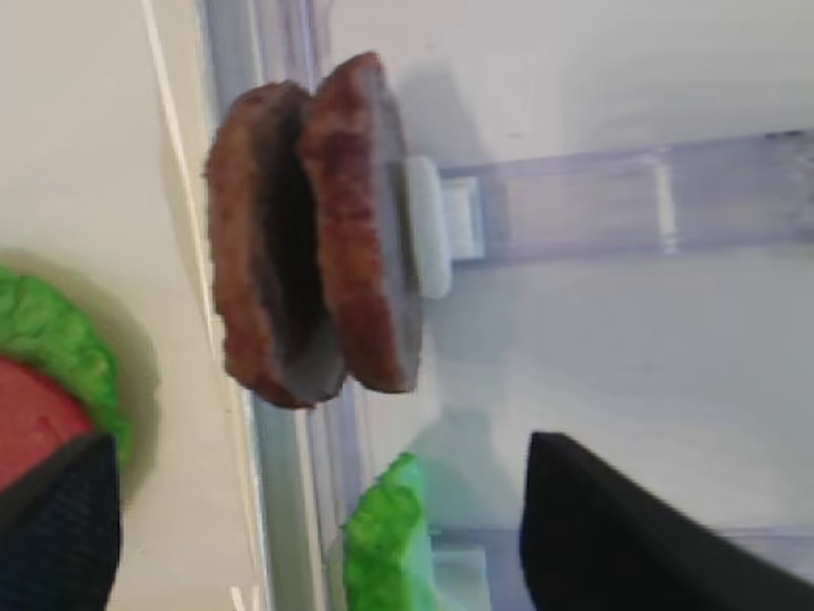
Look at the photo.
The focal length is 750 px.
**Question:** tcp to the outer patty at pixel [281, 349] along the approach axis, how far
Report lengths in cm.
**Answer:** about 6.3 cm

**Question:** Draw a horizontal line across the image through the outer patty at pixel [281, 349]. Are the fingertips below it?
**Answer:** yes

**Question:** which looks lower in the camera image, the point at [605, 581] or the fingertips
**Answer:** the point at [605, 581]

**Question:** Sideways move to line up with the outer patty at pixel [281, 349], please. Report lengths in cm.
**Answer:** left by 0.9 cm

